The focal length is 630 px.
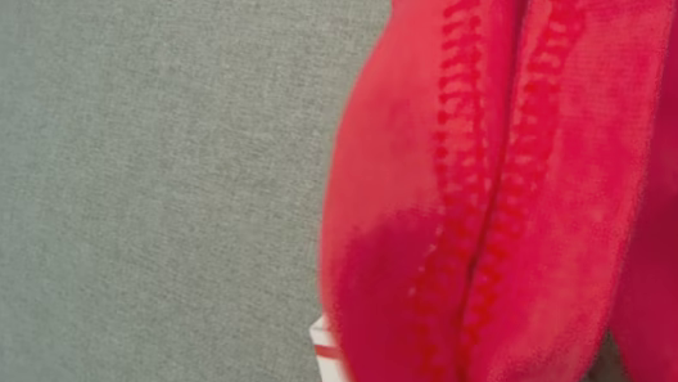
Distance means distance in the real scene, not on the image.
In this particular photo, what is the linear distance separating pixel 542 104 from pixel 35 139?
327 millimetres

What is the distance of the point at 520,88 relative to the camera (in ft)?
0.25

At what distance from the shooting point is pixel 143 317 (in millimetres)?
283

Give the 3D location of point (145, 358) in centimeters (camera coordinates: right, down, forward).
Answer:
(-7.6, 6.8, 28.1)

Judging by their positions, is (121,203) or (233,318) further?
(121,203)

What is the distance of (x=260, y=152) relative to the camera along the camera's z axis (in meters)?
0.25

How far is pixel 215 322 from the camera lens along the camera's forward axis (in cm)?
25.4

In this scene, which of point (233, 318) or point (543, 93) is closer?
point (543, 93)

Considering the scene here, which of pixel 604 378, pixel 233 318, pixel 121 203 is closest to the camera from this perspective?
pixel 604 378

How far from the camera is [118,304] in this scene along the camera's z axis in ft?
0.96

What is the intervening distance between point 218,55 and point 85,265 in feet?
0.38

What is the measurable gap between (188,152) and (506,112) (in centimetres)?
21.2

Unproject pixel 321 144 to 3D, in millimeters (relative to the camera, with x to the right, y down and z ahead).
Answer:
(-5, -16, 229)

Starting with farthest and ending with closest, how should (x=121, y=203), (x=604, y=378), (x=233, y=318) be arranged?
(x=121, y=203)
(x=233, y=318)
(x=604, y=378)

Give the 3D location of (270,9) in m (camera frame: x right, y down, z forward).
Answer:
(-0.025, -0.070, 0.257)

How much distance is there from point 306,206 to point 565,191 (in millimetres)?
161

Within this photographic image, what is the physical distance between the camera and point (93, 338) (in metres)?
0.31

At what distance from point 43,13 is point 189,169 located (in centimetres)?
16.2

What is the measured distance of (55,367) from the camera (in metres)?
0.33

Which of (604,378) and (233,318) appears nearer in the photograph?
(604,378)

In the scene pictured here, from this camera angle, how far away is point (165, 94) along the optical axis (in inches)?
11.40

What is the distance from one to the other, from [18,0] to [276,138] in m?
0.23

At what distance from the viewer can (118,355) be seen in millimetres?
294
